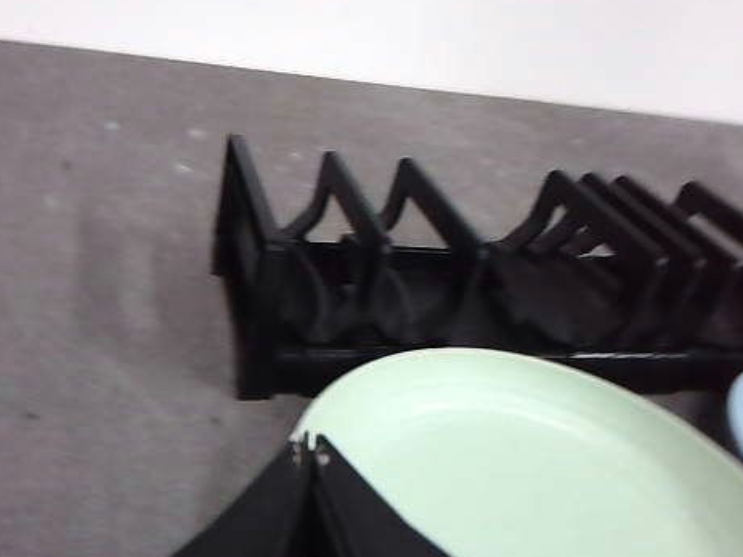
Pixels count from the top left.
I need to center on the green plate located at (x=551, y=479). Shift left or right?

For the green plate, it's right.

Tell me whether the green plate is above or below the gripper axis in the wrist view, and how far.

Jog 10.5 cm down.

If the hand keeps moving straight where it points, how far until the fingertips are level with the green plate?

About 15.4 cm along the axis.

